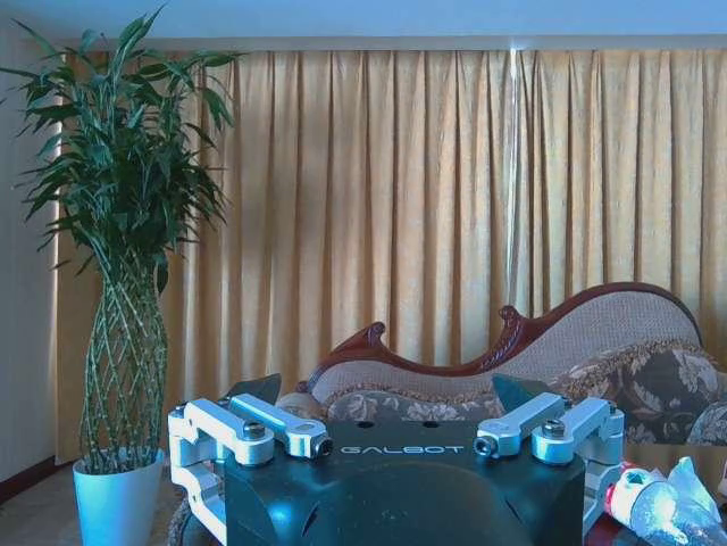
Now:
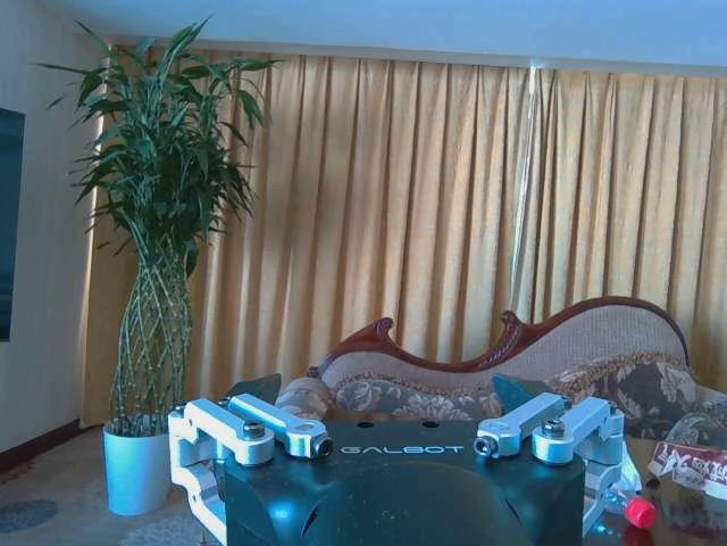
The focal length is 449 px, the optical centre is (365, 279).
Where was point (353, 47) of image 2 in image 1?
[323, 38]
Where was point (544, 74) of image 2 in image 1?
[525, 56]
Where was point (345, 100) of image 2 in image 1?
[319, 95]
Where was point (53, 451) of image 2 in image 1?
[25, 493]
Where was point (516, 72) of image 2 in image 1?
[496, 55]
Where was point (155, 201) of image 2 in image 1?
[114, 212]
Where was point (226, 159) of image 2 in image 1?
[193, 163]
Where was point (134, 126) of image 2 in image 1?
[88, 132]
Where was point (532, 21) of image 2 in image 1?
out of view
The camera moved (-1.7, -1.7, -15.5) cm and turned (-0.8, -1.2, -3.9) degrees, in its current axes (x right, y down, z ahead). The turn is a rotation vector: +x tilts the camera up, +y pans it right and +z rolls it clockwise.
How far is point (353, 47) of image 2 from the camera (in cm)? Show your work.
In image 1: (323, 38)
Lens distortion: small
Corrected for the turn = (323, 38) rotated by (0.8, 1.2, 3.9) degrees = (349, 28)
Parallax in y = 28 - 47 = -19 px
Pixels from centre = 28 - 279 = -251 px
Depth = (focal length × move down - pixels from centre × move ahead) / parallax = (449 × (-1.7) - (-251) × (-15.5)) / (-19) = (-763.3 - 3890.5) / (-19) = -4653.8 / (-19) = 244.9 cm
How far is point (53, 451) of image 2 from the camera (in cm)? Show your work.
In image 1: (25, 493)
Lens distortion: small
Corrected for the turn = (25, 493) rotated by (0.8, 1.2, 3.9) degrees = (28, 459)
Parallax in x = 28 - 53 = -25 px
Pixels from centre = 28 - 365 = -337 px
Depth = (focal length × move right - pixels from centre × move ahead) / parallax = (449 × (-1.7) - (-337) × (-15.5)) / (-25) = (-763.3 - 5223.5) / (-25) = -5986.8 / (-25) = 239.5 cm
